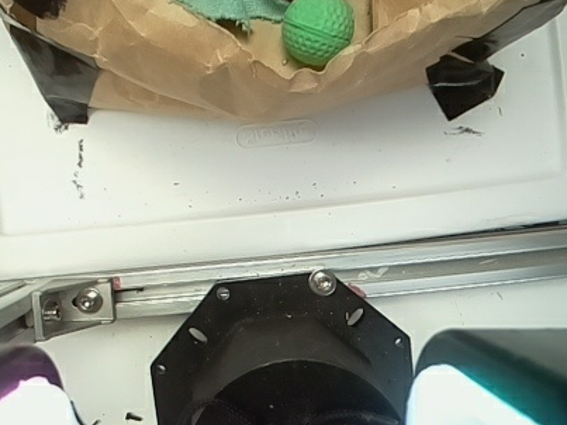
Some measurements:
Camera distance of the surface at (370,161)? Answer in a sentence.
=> It's 297mm away.
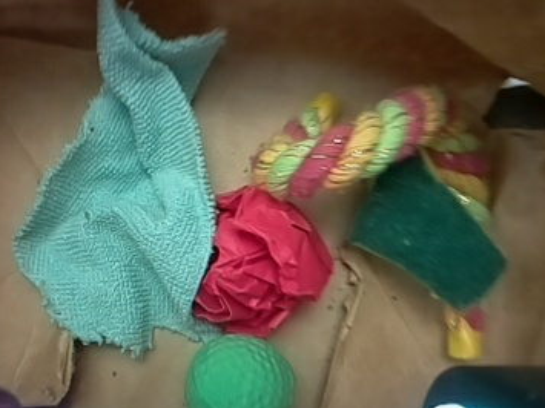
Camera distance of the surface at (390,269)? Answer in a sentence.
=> It's 211mm away.
